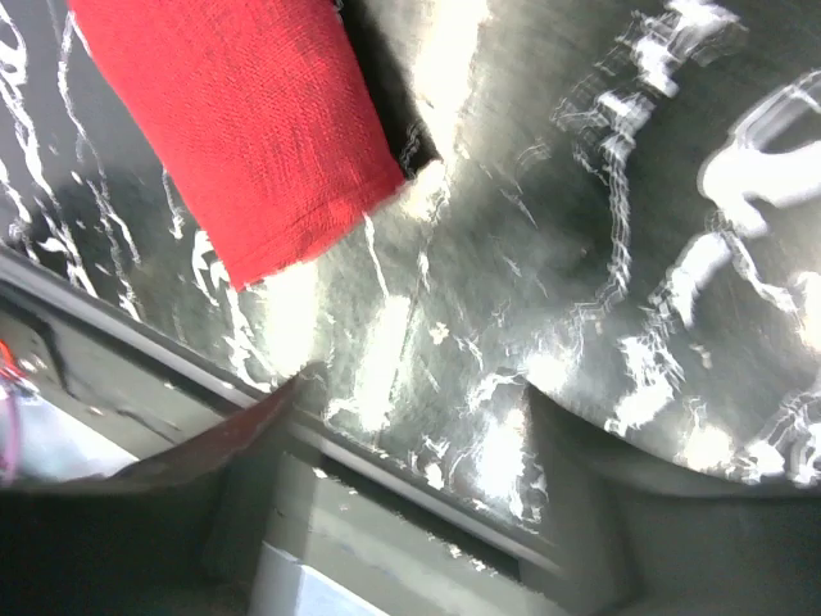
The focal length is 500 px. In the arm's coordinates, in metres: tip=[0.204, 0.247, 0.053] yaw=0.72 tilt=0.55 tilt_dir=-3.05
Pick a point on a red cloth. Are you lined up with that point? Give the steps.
Red cloth: at (246, 96)
Spot straight below the gripper: (462, 311)
Offset right in the image ≈ -0.059 m
Offset up in the image ≈ 0.073 m
Image right, in the arm's axes = (cos(yaw), sin(yaw)) = (cos(0.72), sin(0.72)) = (0.752, 0.659)
Image up, in the arm's axes = (-sin(yaw), cos(yaw)) = (-0.659, 0.752)
Move = offset right × image right + offset up × image up = -0.059 × (0.752, 0.659) + 0.073 × (-0.659, 0.752) = (-0.092, 0.016) m
Target = tip + move = (0.204, 0.247) + (-0.092, 0.016) = (0.112, 0.263) m
Distance to move = √((-0.092)² + 0.016²) = 0.093 m
Lined up (within 0.02 m)? 0.093 ≥ 0.02, so no
